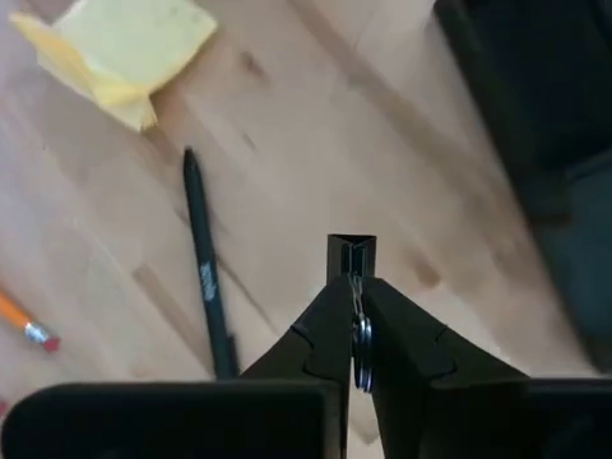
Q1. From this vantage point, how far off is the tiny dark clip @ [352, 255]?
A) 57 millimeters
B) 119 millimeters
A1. B)

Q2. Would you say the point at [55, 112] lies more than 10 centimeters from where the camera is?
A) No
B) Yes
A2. B)

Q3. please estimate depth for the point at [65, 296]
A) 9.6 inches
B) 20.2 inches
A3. A)

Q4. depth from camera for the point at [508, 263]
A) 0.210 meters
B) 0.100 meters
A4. A)

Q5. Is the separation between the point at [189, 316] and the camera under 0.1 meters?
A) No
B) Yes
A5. A)

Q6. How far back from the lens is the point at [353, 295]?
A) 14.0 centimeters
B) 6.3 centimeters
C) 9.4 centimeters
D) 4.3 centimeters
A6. C)

